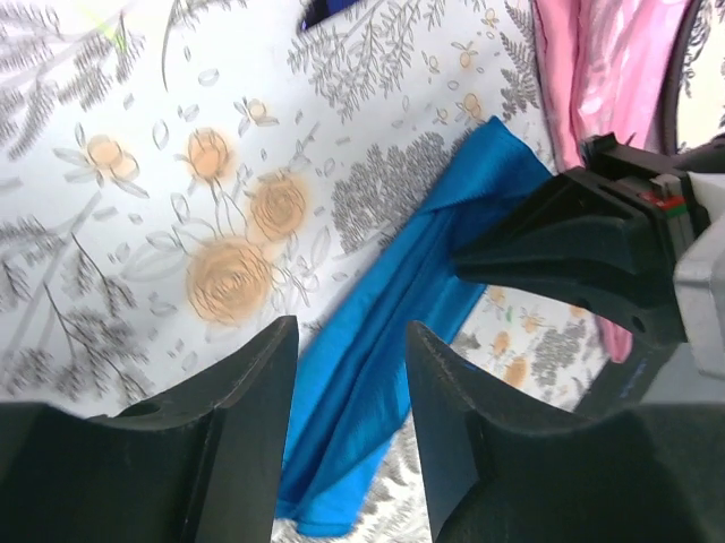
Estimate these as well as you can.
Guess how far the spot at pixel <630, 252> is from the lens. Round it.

The depth is 17 centimeters.

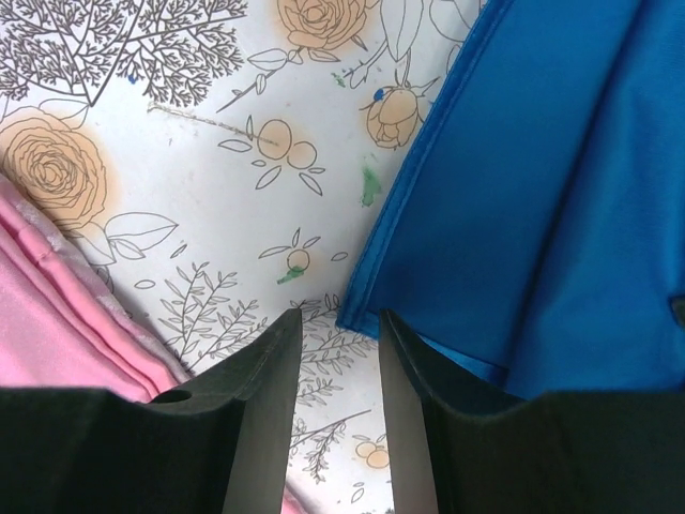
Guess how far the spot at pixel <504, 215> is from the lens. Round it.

The depth is 14 centimeters.

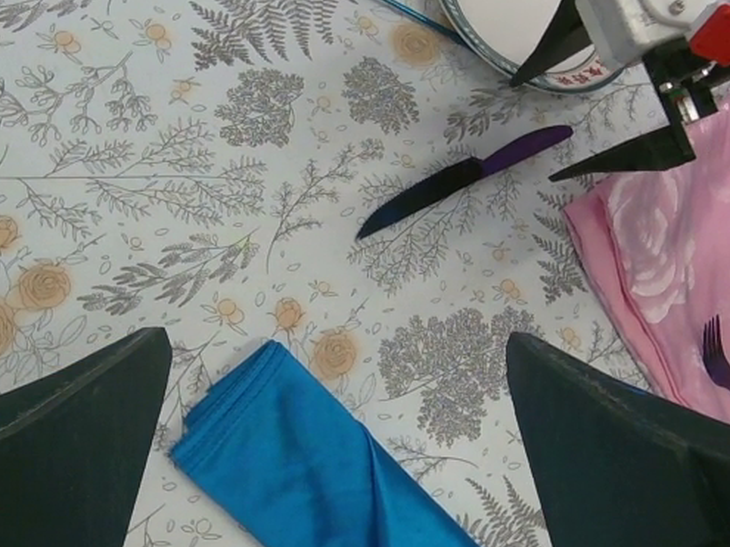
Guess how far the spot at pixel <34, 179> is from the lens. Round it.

The depth is 33 centimeters.

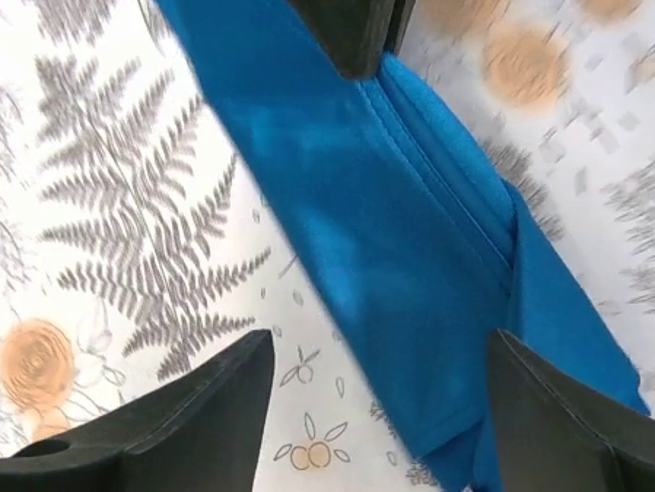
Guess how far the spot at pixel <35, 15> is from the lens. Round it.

The depth is 28 centimeters.

